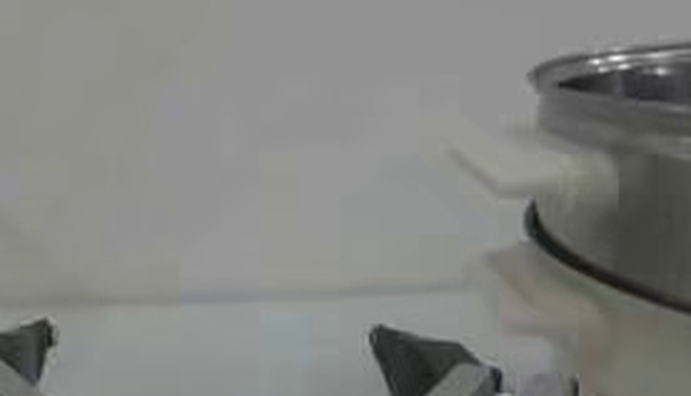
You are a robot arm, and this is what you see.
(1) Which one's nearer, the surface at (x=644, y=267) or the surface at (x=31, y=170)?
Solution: the surface at (x=644, y=267)
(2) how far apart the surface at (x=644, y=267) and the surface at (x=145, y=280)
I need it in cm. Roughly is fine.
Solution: 47 cm
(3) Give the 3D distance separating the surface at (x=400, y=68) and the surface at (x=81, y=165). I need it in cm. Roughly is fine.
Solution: 28 cm
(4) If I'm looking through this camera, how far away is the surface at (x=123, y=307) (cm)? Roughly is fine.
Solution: 69 cm
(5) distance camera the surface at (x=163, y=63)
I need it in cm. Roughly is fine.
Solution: 67 cm
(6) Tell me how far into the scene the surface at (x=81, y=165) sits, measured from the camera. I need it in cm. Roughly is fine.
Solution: 68 cm
